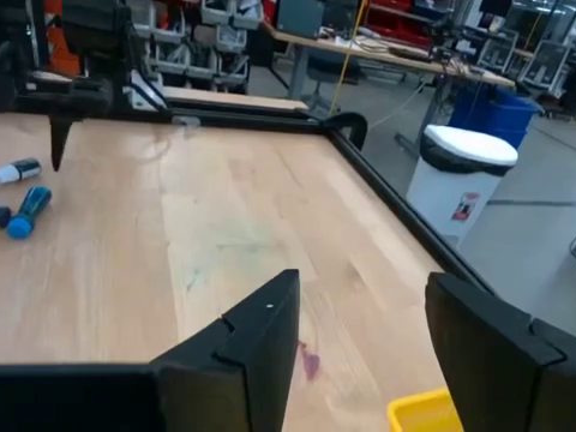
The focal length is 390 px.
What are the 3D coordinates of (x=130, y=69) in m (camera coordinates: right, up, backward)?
(-0.228, 0.214, -0.588)

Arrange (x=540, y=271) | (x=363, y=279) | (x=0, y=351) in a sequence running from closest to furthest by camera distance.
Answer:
(x=0, y=351) < (x=363, y=279) < (x=540, y=271)

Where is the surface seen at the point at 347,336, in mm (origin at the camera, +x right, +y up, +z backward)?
(53, -107, -340)

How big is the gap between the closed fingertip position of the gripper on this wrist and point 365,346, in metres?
0.25

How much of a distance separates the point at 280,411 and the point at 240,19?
223.5cm

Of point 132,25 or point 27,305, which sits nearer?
point 27,305

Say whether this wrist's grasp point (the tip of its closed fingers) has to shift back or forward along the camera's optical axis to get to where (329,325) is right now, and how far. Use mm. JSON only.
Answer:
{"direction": "forward", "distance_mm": 239}

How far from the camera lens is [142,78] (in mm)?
655

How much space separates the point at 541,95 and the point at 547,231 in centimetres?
351.5

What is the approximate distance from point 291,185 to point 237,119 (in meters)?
0.19

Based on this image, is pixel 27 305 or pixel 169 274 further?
pixel 169 274

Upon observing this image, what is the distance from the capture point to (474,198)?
177.9 centimetres

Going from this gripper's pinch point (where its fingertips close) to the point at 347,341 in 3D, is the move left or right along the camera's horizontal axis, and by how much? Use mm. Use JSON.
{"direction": "right", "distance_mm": 32}

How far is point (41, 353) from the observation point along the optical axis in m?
0.28

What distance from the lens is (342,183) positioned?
23.16 inches

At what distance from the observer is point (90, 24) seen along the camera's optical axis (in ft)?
1.69

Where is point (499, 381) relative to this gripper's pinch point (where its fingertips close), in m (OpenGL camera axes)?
(0.017, -0.010, 0.042)

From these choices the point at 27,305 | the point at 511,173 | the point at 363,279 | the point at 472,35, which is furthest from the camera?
the point at 472,35

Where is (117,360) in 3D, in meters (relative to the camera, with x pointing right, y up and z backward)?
(-0.120, -0.103, -0.285)

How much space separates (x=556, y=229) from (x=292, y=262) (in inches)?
110.63

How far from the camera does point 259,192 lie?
517mm

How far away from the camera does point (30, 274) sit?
0.34 meters

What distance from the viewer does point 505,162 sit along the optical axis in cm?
164.2

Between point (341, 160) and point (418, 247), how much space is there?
240 mm

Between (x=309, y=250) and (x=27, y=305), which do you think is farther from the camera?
(x=309, y=250)

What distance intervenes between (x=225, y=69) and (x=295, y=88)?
609 millimetres

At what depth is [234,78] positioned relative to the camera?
7.350ft
